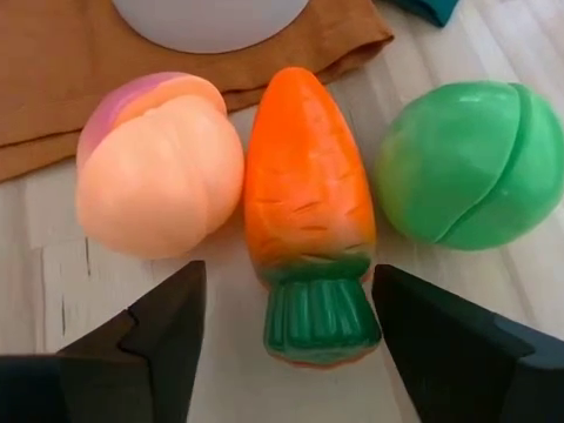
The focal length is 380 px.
Shove the toy peach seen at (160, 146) away from the green round toy fruit seen at (470, 175): does it go left or right in this picture?
Answer:
Left.
If the toy peach and the green round toy fruit seen at (470, 175) traded places in a tray, with the toy peach moving to where the green round toy fruit seen at (470, 175) is, which way in the image would the toy peach move, right or left?
Answer:
Right.
